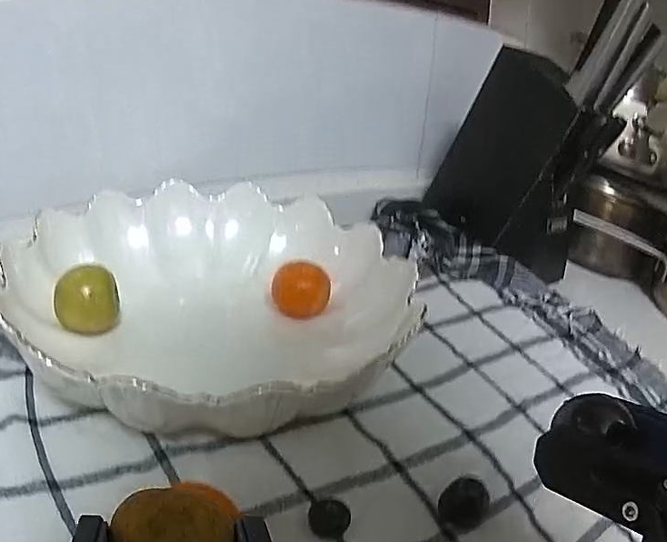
Q1. Tell me how far into the scene the point at [137, 15] sits, measured from the camera. I need it in centimeters. Round it.
A1. Around 40 cm

Q2. What distance separates the point at [373, 176] from the point at [489, 61] (centimeters)? Round it.
A2. Around 24 cm

Q3. How much distance separates the camera from the point at [75, 427] (centimeters)? Round it.
A3. Around 29 cm

Q4. What is the distance between the camera and the point at [56, 195] (centimeters)? Round it.
A4. Around 43 cm

